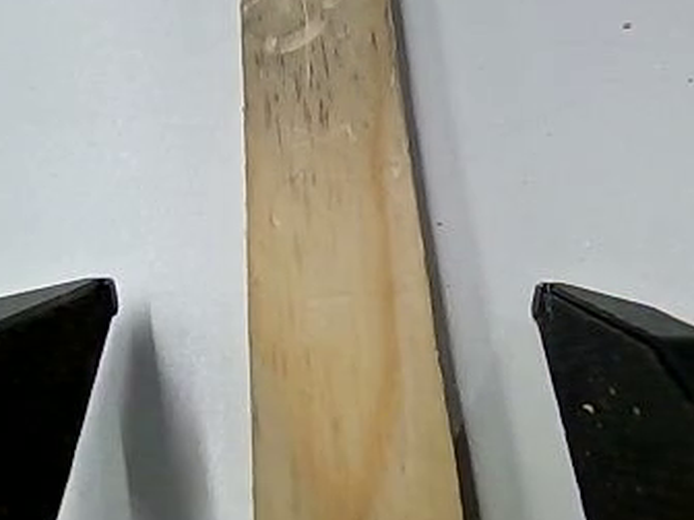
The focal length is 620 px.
The estimated distance from pixel (647, 465) to the loose crossbar seen at (333, 327) is 41 mm.
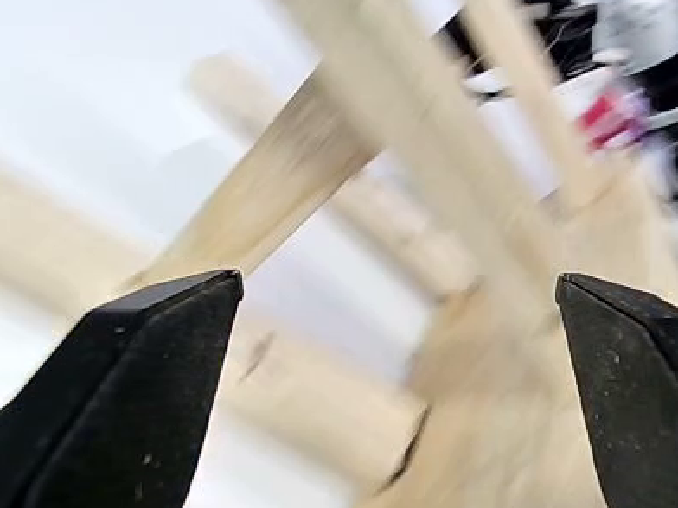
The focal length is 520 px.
The estimated distance from pixel (232, 260) to pixel (592, 443) is 125 mm.
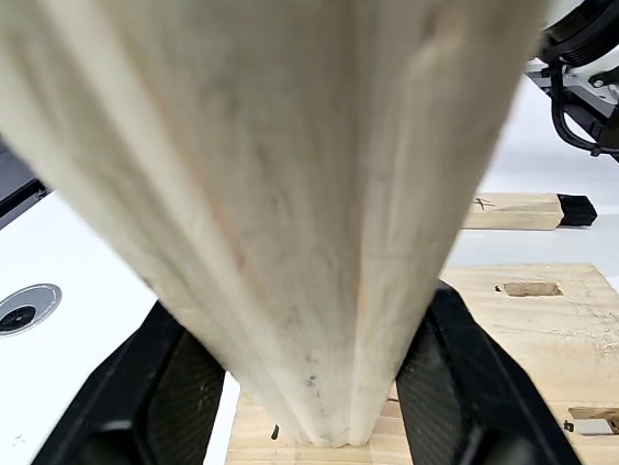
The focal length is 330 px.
The estimated distance from pixel (48, 400) to the leg seen at (296, 178) is 276 mm.
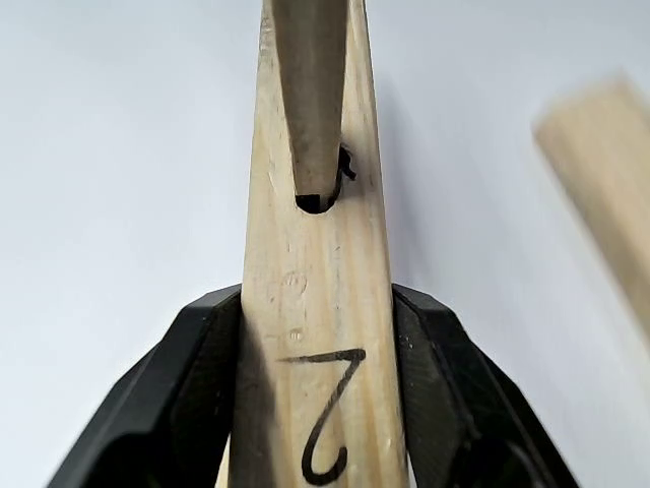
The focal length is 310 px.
The estimated distance from pixel (320, 458) to the wooden leg seen at (315, 305) is 35 mm.
